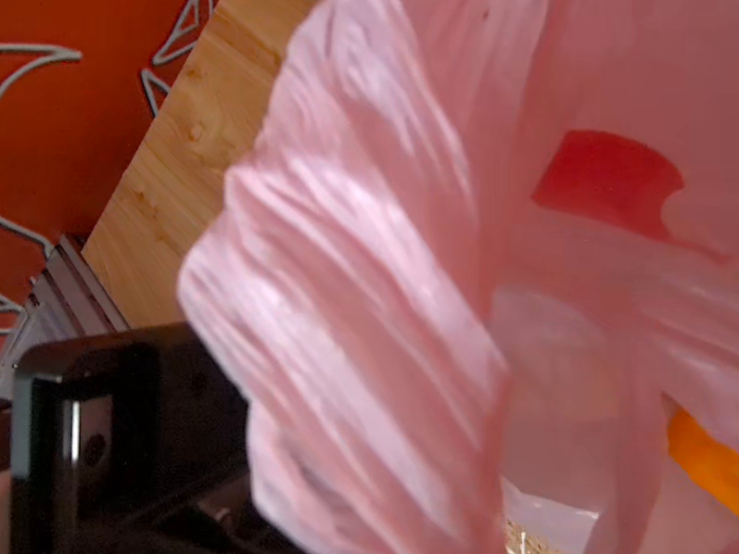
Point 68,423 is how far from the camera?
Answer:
0.126m.
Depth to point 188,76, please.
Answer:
0.589m.
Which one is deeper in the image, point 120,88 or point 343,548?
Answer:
Point 120,88.
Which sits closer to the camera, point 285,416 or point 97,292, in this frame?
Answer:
Point 285,416.
